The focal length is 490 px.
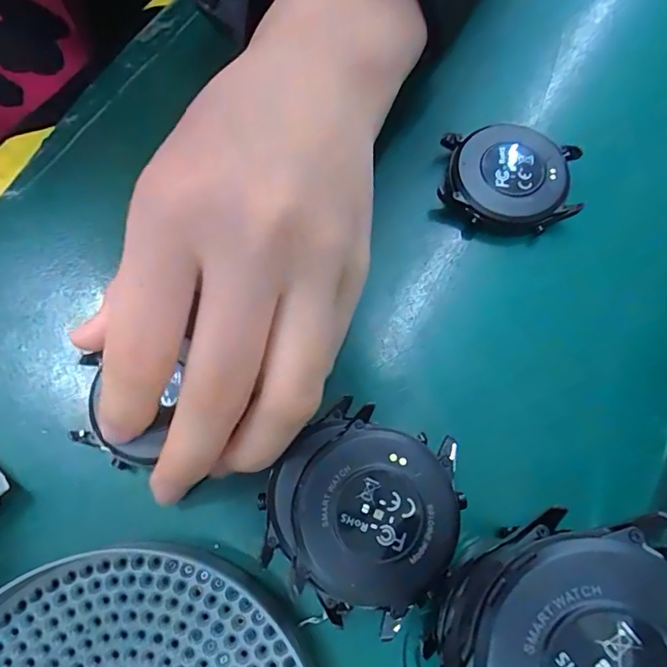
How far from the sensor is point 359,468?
0.435 ft

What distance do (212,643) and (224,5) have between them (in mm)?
221

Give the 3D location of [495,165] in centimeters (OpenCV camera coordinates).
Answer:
(6.2, -6.5, 18.8)

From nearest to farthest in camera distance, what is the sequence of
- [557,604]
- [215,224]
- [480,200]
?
1. [557,604]
2. [215,224]
3. [480,200]

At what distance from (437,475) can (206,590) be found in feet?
0.250

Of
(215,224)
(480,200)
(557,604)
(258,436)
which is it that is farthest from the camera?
(480,200)

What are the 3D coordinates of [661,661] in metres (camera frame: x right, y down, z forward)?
(0.052, 0.052, 0.077)

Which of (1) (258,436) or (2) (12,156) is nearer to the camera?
(1) (258,436)

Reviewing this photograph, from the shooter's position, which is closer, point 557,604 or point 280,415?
point 557,604

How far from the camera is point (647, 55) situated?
0.440m

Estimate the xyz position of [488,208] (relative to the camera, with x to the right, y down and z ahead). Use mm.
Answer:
(57, -46, 179)

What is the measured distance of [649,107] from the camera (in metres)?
0.419

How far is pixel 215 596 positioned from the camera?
0.143 metres

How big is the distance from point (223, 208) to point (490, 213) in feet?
0.350

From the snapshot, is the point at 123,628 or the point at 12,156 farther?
the point at 12,156

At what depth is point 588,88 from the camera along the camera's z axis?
52.1 centimetres

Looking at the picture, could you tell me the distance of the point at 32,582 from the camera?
14.4 cm

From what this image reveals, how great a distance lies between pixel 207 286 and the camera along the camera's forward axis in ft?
0.390

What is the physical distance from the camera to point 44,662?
0.138 m

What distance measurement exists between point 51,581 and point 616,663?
0.146 m

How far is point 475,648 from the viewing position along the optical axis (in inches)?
3.24

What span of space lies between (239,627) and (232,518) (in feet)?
0.100
